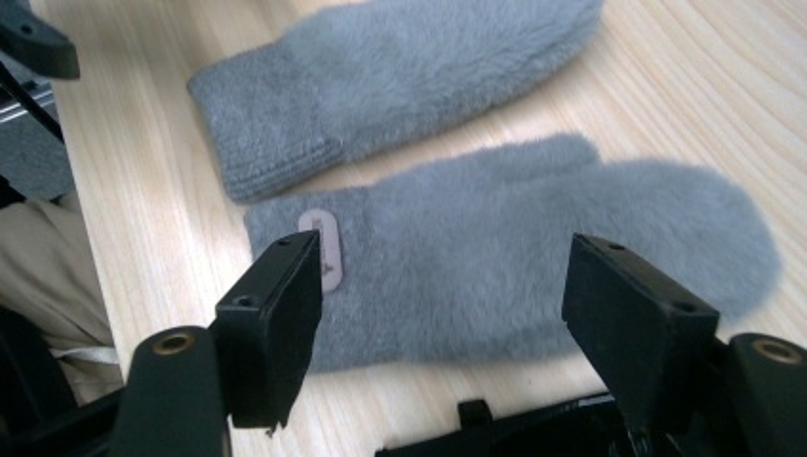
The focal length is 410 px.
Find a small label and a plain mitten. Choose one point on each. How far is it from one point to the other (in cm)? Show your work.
Small label: pixel (318, 219), depth: about 17.5 cm
Plain mitten: pixel (455, 233), depth: about 17.4 cm
Gap across the image: about 5.8 cm
Depth gap = 17.5 - 17.4 = 0.1 cm
Straight-line distance = sqrt(gap across the image^2 + depth gap^2) = sqrt(5.8^2 + 0.1^2) = 5.8 cm
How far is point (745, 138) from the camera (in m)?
0.21
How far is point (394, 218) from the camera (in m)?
0.18
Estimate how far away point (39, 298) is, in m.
0.32
